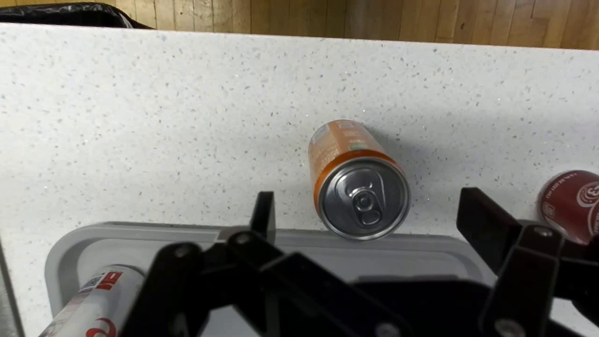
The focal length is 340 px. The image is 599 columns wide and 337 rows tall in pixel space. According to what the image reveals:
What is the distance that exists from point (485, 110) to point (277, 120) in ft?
0.57

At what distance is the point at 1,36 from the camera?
25.9cm

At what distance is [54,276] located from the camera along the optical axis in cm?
30.5

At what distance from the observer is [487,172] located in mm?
304

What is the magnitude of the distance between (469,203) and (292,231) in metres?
0.18

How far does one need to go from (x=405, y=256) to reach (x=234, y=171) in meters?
0.18

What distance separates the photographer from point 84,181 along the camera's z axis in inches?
11.66

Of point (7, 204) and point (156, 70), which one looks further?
point (7, 204)

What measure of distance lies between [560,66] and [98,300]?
0.41 meters

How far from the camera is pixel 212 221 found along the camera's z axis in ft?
1.02

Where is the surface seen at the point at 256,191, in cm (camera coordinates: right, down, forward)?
(-4.1, 2.4, 30.4)

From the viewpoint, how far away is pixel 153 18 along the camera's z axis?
3.419ft

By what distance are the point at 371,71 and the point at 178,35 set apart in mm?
154

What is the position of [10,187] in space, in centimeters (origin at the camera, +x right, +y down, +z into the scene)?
(-25.3, 2.0, 29.6)

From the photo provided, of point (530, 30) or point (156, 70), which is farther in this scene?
point (530, 30)

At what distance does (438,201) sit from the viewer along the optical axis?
12.26 inches

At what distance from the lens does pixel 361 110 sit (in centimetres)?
28.4

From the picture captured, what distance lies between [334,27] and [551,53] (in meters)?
0.88

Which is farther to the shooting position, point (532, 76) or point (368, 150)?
point (532, 76)

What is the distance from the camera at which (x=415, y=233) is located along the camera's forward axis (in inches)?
12.62

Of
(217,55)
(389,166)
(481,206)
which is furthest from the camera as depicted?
(217,55)

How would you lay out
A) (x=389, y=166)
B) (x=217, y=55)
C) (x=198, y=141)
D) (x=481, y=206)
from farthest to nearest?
(x=198, y=141)
(x=217, y=55)
(x=389, y=166)
(x=481, y=206)

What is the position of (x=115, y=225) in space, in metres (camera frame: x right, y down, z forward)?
(-0.162, 0.053, 0.295)
